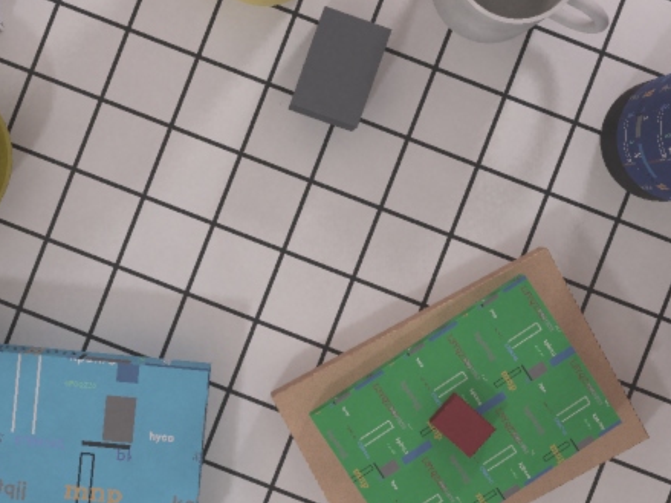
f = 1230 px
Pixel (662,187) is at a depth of 83 centimeters.
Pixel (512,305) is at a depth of 86 centimeters.
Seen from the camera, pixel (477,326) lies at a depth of 86 centimeters.
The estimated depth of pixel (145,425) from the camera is 85 centimeters.
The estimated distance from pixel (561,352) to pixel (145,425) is 29 centimeters.
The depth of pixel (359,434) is 86 centimeters.
